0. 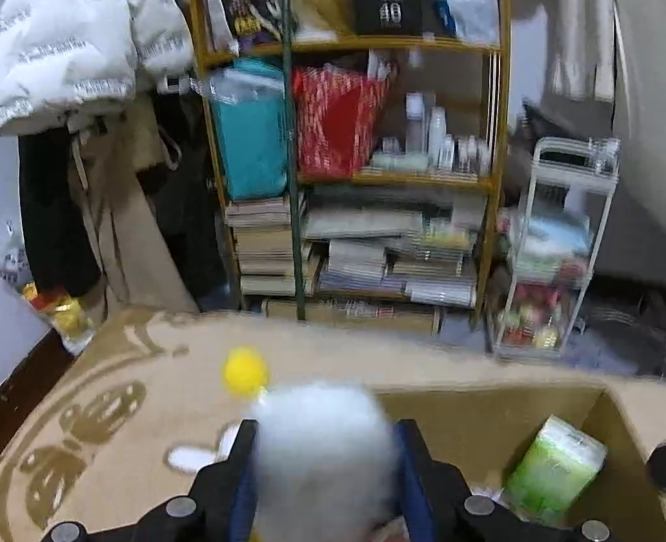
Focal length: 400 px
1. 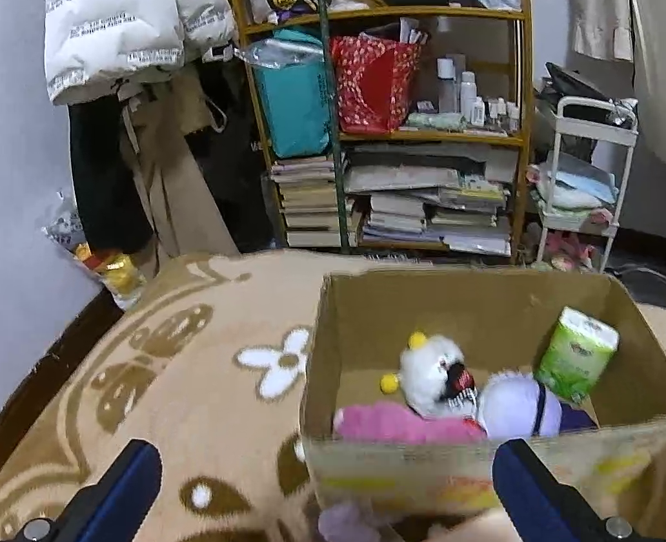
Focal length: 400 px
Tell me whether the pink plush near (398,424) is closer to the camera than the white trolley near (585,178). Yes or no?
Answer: Yes
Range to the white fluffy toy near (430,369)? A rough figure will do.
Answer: The white fluffy toy near (430,369) sits about 30 centimetres away.
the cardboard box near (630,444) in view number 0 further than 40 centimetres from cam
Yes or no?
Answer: No
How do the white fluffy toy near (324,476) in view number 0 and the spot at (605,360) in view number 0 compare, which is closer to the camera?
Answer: The white fluffy toy near (324,476) in view number 0 is in front.
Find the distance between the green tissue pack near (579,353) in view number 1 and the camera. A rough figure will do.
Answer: About 27 centimetres.
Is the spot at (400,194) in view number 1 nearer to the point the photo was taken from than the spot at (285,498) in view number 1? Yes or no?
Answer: No
